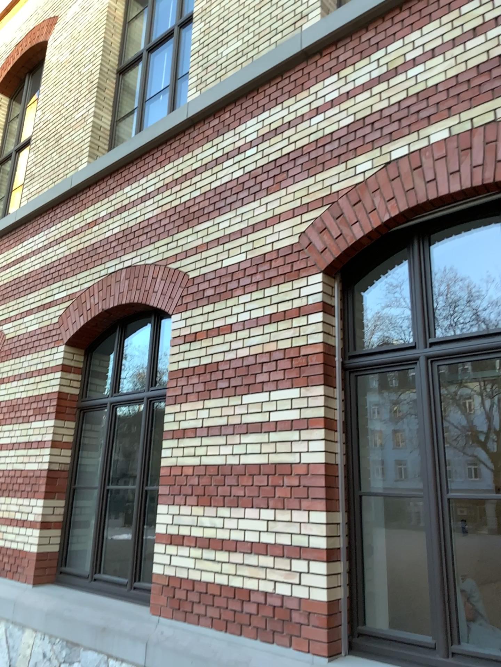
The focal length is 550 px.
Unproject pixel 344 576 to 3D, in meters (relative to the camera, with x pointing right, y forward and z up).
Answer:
(0.57, 3.32, -1.50)

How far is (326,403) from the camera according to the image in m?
3.56

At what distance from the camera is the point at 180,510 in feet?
13.5

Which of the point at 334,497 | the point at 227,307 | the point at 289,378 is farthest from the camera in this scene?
the point at 227,307

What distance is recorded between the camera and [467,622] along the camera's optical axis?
157 inches

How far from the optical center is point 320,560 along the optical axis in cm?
330

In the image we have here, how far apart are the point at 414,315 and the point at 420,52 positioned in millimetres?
1755

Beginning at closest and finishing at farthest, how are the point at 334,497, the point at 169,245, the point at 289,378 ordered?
the point at 334,497 < the point at 289,378 < the point at 169,245

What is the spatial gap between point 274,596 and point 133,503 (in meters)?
1.80

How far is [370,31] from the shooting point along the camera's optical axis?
13.1 ft

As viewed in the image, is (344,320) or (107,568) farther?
(107,568)

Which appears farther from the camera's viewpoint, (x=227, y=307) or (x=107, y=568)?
(x=107, y=568)

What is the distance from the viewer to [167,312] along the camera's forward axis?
473 centimetres

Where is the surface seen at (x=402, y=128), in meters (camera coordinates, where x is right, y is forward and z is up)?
(1.00, 3.62, 1.30)

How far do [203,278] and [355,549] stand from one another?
2.33m

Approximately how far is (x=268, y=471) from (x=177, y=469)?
898 mm

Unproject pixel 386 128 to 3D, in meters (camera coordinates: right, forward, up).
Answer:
(0.92, 3.70, 1.33)

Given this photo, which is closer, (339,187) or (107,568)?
(339,187)

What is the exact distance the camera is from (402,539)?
3803 mm

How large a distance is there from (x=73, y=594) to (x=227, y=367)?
2455mm

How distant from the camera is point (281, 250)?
4.06 meters

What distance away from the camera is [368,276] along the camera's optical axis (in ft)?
12.9

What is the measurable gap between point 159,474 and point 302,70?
3.39 m
